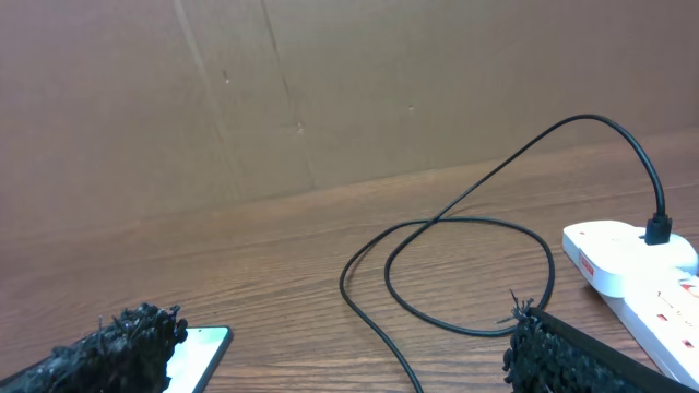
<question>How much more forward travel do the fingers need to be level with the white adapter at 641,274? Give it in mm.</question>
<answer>About 138 mm.</answer>
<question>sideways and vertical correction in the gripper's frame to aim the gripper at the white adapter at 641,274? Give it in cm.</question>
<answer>Right 21.4 cm / down 8.8 cm.</answer>
